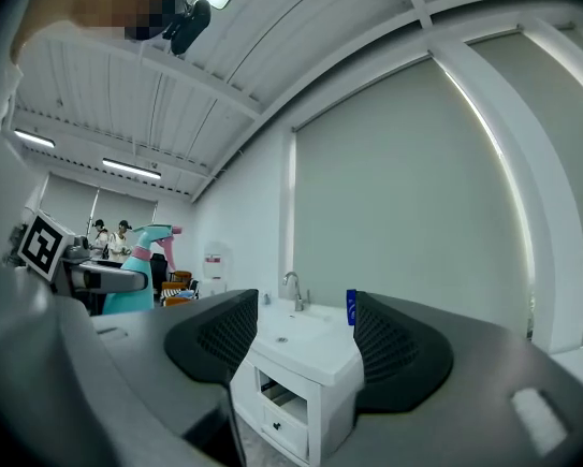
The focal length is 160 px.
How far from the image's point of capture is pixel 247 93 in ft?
4.61

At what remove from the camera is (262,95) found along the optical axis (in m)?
1.43

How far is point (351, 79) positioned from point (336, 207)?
3.719 feet

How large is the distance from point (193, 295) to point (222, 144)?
2490 mm

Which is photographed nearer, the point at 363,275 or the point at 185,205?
the point at 363,275

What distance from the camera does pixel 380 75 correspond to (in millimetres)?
848

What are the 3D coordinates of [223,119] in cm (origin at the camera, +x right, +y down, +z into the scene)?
(-93.5, -149.0, 178.8)

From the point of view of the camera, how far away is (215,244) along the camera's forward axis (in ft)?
6.43

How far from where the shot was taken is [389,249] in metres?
0.81

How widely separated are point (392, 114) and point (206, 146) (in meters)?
2.65

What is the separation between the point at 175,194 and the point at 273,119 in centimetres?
390.2

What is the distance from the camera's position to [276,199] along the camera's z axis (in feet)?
4.57

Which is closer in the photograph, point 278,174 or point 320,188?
point 320,188

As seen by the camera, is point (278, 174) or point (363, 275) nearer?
point (363, 275)

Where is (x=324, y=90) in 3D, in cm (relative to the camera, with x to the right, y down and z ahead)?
(28.1, -127.9, 111.5)

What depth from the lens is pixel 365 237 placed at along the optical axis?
0.93 m

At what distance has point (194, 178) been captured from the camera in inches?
134.51

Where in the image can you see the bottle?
(144, 265)
